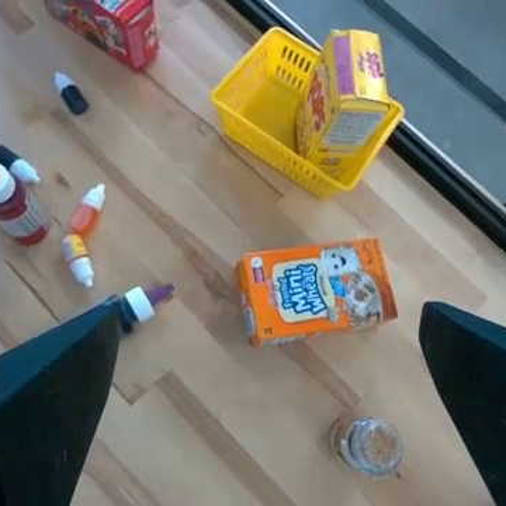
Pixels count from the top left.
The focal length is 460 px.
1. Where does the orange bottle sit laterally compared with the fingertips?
left: 14.8 cm
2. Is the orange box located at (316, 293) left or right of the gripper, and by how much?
right: 5.4 cm
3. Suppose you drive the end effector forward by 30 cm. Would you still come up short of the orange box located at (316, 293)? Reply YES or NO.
NO
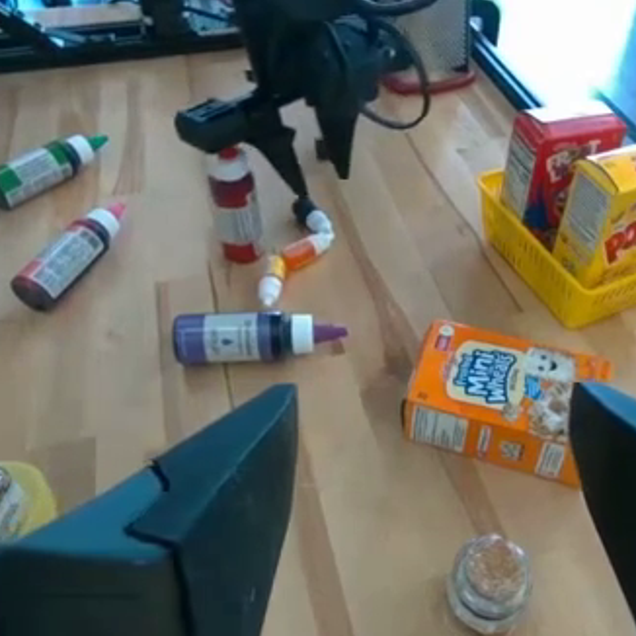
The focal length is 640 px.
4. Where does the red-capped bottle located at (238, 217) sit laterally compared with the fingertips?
left: 12.9 cm
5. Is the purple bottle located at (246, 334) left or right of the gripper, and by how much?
left: 10.8 cm
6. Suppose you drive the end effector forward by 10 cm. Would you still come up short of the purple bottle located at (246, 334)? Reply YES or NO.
YES
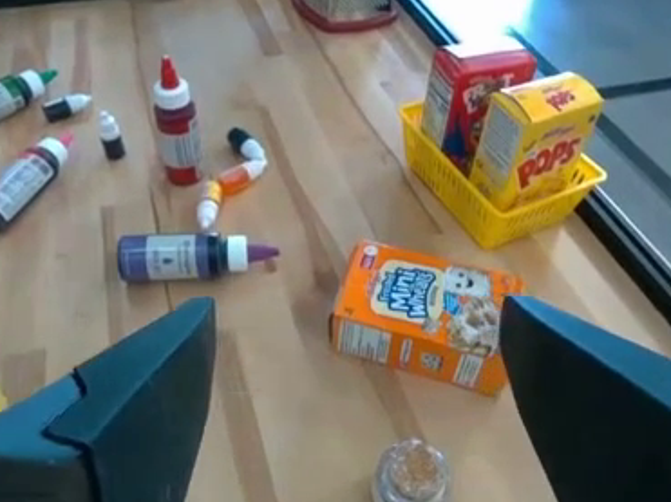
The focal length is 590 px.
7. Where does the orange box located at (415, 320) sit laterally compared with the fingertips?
right: 5.4 cm
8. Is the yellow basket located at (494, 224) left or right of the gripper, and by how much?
right: 12.8 cm
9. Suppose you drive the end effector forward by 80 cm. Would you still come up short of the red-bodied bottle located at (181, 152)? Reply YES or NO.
NO
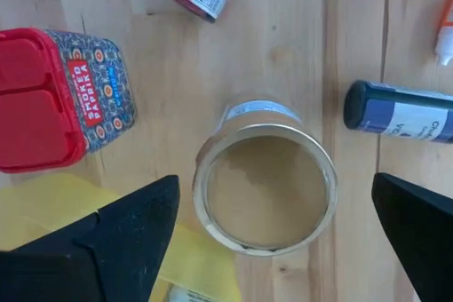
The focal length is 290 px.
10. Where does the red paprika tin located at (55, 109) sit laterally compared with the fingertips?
left: 10.4 cm
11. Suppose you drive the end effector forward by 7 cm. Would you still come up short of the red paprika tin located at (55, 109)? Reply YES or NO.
NO
